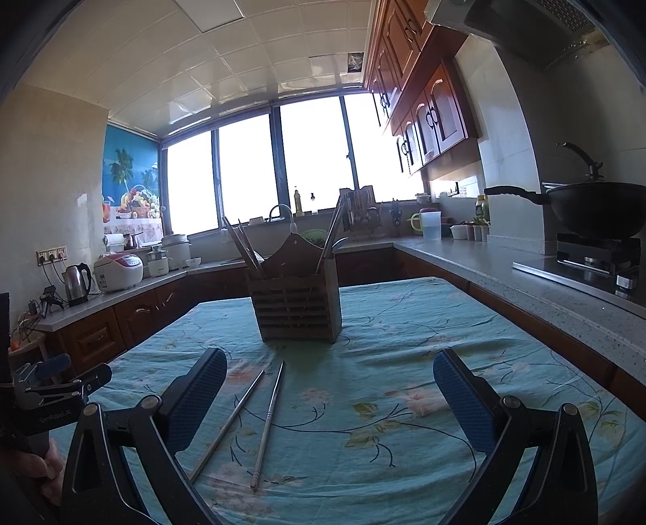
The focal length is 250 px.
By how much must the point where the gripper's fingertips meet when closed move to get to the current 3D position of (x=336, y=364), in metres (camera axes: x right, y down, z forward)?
(0.010, 0.079, 0.185)

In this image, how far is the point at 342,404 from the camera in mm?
230

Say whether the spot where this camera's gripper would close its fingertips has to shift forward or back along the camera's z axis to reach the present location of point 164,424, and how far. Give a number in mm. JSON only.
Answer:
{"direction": "back", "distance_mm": 79}

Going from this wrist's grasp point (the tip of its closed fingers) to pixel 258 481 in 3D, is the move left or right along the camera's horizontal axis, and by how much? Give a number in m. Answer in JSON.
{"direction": "left", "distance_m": 0.055}

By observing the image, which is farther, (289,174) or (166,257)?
(289,174)

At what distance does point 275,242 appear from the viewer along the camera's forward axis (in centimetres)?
190.1

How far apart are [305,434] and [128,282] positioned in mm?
1334

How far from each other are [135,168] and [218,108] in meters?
0.932

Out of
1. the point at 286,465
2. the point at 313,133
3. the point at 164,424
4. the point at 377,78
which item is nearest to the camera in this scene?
the point at 164,424

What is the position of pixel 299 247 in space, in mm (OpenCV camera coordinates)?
(-49, -50, 426)

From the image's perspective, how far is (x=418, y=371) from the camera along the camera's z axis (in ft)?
0.863

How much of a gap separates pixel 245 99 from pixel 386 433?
2.447 meters

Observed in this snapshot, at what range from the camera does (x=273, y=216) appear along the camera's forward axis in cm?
195.3

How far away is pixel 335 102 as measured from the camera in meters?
1.832

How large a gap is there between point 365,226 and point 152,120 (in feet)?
7.135

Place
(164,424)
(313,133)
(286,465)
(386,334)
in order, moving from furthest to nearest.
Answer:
(313,133), (386,334), (286,465), (164,424)

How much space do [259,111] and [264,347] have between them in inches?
87.23

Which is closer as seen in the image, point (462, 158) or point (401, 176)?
point (462, 158)

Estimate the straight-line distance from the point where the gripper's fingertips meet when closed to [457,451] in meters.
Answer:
0.142

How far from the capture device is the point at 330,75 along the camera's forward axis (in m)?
1.574

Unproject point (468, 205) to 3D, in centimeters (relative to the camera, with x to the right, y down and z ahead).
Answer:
(85.3, -43.2, 130.0)

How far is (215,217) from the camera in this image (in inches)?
80.38

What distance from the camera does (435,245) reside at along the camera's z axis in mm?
992

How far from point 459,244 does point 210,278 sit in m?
1.419

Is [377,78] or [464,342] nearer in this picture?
[464,342]

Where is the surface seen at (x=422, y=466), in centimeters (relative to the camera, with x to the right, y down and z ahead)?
(7.0, 14.2, 13.5)

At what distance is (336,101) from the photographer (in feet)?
6.002
